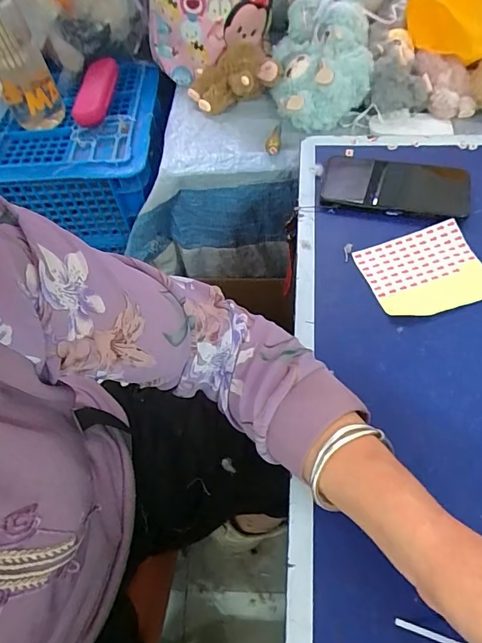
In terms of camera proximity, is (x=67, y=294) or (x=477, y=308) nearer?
(x=67, y=294)

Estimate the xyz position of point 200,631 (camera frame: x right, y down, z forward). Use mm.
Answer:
(-72, 544, 756)

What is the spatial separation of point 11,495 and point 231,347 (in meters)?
0.183

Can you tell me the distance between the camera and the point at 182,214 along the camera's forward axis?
0.662m

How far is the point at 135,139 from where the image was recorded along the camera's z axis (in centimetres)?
63.5

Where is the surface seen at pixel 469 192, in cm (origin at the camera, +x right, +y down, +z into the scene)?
(26.7, -15.1, 50.4)

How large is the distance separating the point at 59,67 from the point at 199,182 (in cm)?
34.3

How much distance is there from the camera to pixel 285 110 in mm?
607

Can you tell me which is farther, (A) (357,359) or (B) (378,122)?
(B) (378,122)

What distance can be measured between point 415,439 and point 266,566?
0.554 meters

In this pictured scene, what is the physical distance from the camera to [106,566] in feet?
1.371

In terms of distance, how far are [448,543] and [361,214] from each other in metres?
0.359

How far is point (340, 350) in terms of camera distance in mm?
413

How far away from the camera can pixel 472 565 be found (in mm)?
223

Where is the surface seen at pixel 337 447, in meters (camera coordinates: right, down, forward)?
(0.067, 0.087, 0.298)

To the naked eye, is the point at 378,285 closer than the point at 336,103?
Yes

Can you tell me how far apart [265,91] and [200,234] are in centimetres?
23.2

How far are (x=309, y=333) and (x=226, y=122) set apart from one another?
14.63 inches

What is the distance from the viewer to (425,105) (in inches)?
23.76

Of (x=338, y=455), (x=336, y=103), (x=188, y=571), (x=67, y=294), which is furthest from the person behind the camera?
(x=188, y=571)

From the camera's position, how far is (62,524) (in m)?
0.299

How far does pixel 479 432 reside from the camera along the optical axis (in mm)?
370

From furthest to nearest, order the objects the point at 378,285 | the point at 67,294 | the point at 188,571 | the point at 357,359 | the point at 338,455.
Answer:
the point at 188,571 → the point at 378,285 → the point at 357,359 → the point at 338,455 → the point at 67,294
